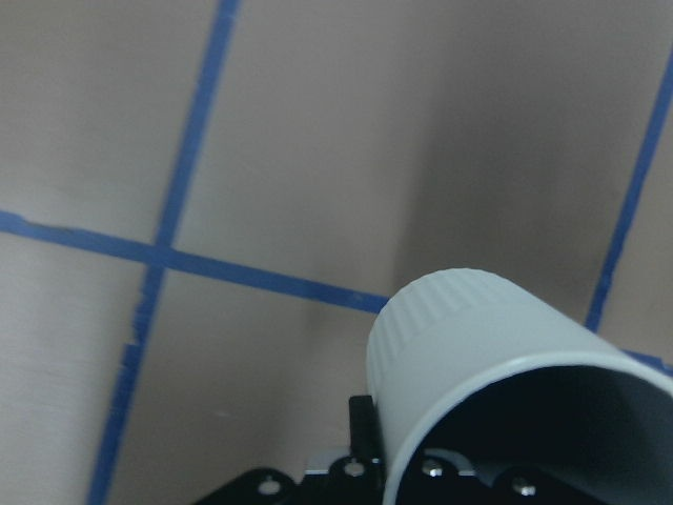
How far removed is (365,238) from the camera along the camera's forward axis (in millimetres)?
251

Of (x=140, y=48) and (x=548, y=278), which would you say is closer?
(x=140, y=48)

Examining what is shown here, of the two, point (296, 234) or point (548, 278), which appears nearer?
point (296, 234)

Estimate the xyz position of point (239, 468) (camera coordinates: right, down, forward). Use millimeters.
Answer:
(-53, 114, 255)

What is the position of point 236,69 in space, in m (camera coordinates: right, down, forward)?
(-0.050, -0.086, 0.231)

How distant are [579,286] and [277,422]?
183 millimetres

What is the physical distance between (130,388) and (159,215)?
0.288 ft

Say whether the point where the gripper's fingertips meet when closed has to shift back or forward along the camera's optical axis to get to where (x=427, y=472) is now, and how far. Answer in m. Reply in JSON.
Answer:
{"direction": "back", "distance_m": 0.049}

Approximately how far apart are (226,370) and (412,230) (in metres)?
0.120

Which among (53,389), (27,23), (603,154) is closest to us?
(27,23)

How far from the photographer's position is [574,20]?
0.255 meters

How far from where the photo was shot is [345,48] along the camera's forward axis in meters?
0.238

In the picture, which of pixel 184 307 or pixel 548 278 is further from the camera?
pixel 548 278

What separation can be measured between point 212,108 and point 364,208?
0.088 meters

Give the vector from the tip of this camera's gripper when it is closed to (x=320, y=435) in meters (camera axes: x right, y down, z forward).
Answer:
(-0.023, 0.040, 0.100)

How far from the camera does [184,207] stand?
0.235 meters

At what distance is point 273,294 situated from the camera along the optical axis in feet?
0.810

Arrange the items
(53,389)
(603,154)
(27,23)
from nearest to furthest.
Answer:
(27,23) → (53,389) → (603,154)

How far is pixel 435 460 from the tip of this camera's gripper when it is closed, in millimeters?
45

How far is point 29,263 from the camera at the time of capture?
0.747 ft

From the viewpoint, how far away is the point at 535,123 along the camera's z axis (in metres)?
0.258

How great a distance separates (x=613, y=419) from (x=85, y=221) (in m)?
0.230

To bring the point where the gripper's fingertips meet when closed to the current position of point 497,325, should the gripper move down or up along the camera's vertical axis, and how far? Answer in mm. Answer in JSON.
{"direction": "up", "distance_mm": 39}

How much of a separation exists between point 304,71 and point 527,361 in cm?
17.8

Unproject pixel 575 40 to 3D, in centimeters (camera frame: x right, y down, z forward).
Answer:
(12.4, -11.2, 25.6)

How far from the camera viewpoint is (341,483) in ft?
0.357

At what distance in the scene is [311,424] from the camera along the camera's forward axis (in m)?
0.259
